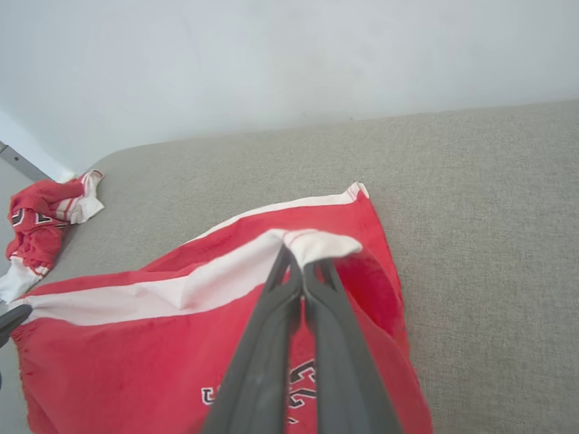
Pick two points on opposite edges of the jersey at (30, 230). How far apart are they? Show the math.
Real span ≈ 9.7 cm
Edges: (8, 211), (59, 254)
Span in the image = √((59 − 8)² + (254 − 211)²) = 67 px
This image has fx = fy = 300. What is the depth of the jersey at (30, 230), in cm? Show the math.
Distance = focal length × real span ÷ span in the image = 300 × 9.7 ÷ 67 = 43.4 cm
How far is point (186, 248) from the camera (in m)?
0.327
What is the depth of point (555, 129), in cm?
29.6
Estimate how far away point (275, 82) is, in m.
0.561
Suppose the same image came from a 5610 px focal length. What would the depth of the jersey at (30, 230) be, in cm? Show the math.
Distance = focal length × real span ÷ span in the image = 5610 × 9.7 ÷ 67 = 812.2 cm
